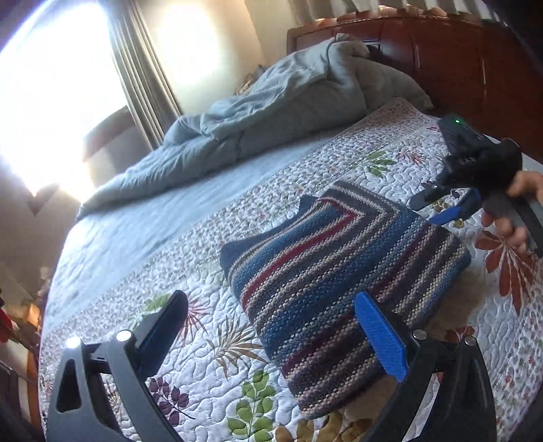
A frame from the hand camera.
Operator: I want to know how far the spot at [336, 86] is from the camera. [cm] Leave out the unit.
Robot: 57.7
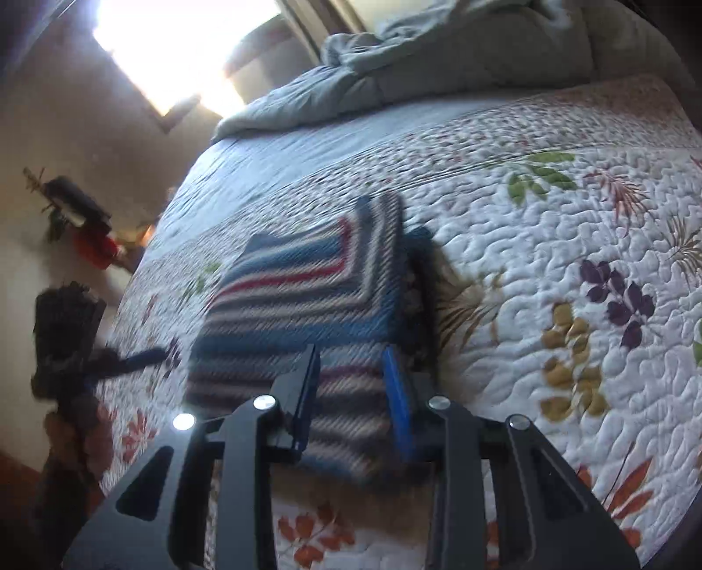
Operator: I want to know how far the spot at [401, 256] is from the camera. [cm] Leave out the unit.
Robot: 21.6
